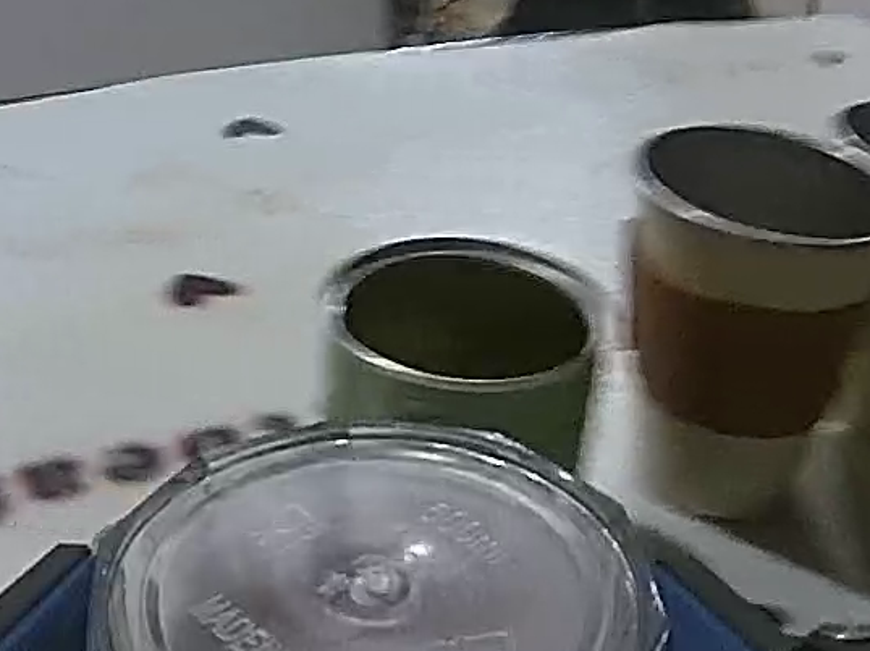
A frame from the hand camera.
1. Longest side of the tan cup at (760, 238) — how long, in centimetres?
11.2 centimetres.
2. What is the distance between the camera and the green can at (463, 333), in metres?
The depth is 0.325 metres.
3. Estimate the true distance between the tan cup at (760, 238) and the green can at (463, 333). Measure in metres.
Best guess: 0.083 metres.
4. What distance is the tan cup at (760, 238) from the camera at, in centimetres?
That's 29.5 centimetres.
